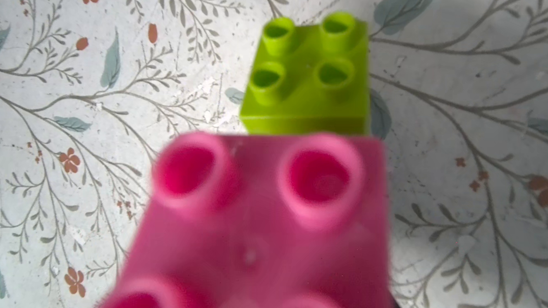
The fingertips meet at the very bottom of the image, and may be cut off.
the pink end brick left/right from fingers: Left by 0.01 m
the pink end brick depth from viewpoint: 0.04 m
